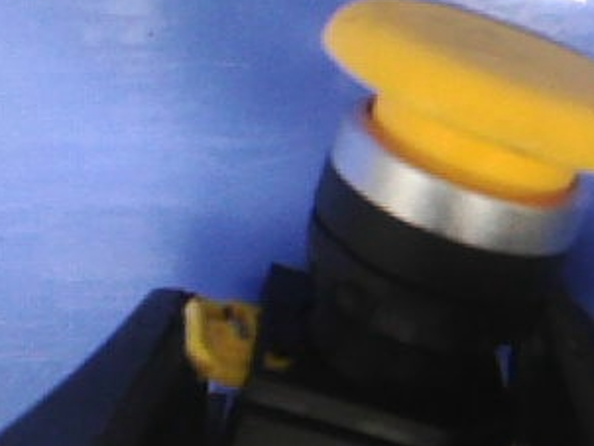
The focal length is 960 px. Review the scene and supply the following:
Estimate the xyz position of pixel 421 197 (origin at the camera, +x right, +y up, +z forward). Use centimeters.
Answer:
(1.3, 0.3, 10.1)

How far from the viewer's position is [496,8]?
0.120 meters

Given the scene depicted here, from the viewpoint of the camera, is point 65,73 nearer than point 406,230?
No

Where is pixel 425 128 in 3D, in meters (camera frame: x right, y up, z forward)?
(0.014, 0.010, 0.103)

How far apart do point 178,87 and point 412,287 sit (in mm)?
44

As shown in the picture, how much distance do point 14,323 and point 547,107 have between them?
0.081 meters

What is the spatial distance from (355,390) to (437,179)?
0.084 ft

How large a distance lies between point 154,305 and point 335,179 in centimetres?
2.7

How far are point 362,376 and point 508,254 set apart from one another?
21 millimetres

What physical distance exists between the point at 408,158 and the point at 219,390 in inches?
1.51

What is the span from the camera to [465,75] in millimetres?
99

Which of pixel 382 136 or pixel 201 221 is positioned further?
pixel 201 221

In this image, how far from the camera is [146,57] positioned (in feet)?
0.413

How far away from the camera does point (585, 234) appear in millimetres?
129

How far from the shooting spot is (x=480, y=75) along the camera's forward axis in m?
0.099

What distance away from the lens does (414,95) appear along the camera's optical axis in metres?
0.100

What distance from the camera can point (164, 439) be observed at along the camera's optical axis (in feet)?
0.335

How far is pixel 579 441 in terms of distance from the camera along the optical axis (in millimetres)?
96

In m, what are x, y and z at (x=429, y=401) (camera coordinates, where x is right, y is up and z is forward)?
(0.015, -0.020, 0.109)

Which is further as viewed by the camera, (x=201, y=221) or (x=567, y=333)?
(x=201, y=221)

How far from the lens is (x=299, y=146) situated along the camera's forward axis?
0.128 metres
